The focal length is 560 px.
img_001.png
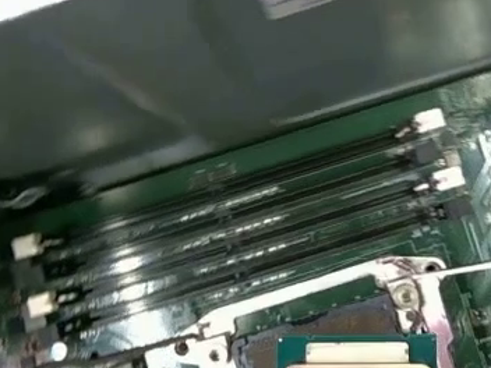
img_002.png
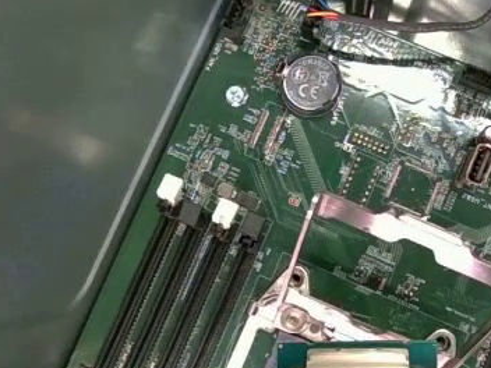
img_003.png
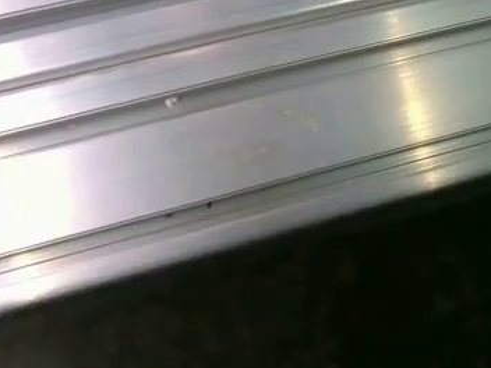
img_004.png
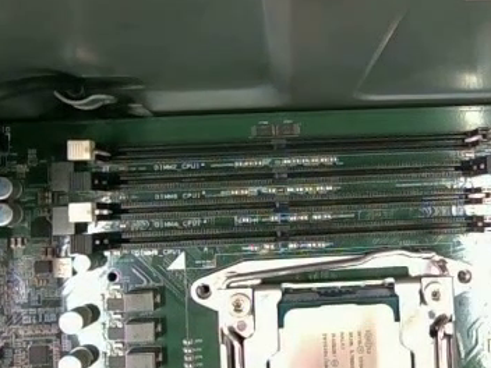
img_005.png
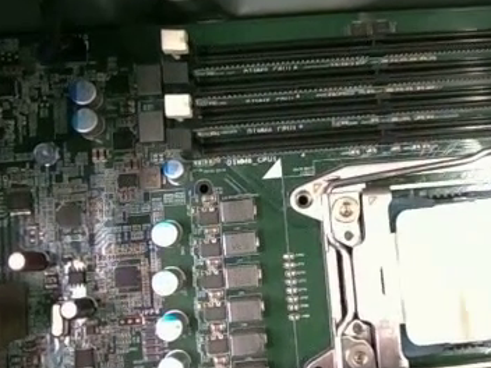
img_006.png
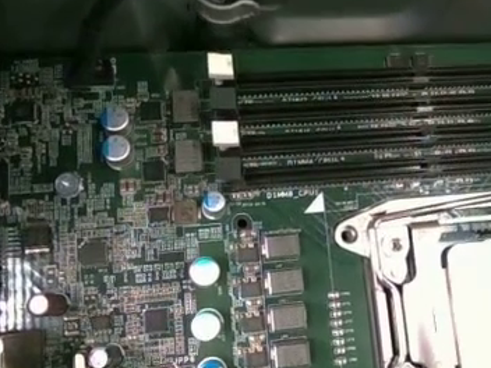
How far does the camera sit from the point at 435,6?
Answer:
166 mm
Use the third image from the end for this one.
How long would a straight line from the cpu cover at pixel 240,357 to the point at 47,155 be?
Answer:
99 mm
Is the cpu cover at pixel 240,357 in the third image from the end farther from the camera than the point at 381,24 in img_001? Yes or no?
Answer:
yes
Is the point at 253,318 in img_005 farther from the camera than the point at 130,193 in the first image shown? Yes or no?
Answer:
no
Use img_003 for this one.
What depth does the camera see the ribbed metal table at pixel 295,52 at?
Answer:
204 mm
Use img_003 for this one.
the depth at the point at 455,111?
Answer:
204 mm
